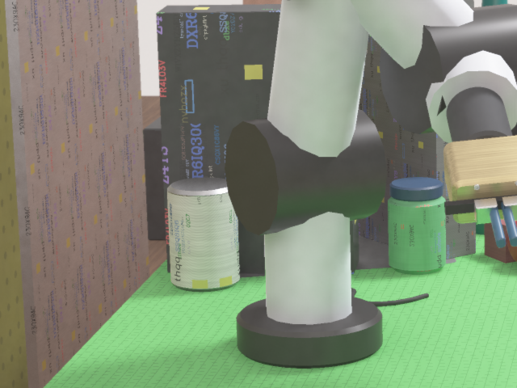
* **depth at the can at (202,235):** 2.10 metres
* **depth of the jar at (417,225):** 2.14 metres
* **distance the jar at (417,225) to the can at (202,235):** 0.23 metres
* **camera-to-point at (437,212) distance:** 2.14 metres
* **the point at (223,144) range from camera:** 2.15 metres
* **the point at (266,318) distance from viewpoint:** 1.89 metres
